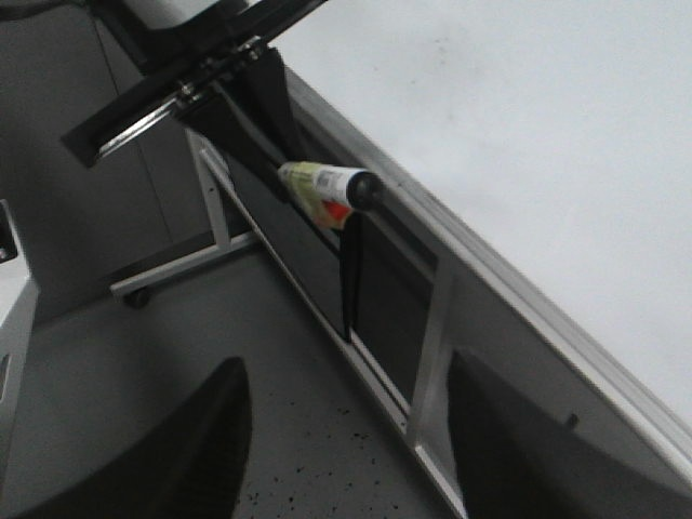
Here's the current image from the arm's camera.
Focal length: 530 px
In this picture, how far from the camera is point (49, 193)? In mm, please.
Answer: Around 1052 millimeters.
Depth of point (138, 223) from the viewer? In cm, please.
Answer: Around 122.5 centimeters.
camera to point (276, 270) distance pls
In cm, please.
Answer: Around 142.9 centimeters.
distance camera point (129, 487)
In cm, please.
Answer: Around 6.7 centimeters.
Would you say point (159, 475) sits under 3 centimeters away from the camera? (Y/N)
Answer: N.
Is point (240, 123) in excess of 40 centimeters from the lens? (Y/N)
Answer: N.
